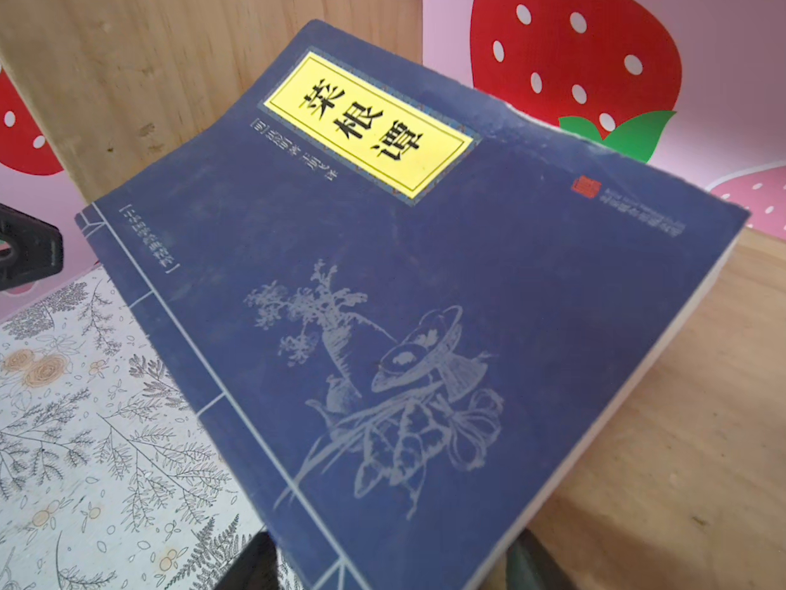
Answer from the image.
With respect to the camera, is the yellow label moved farther or closer when it's brought to the floral table cloth seen at (x=20, y=511)? farther
Does the floral table cloth seen at (x=20, y=511) appear to the left of the jaws? Return a boolean. True
Compared to the wooden board seen at (x=773, y=524), is the cover seen at (x=405, y=278) more to the left or to the right in this photo? left
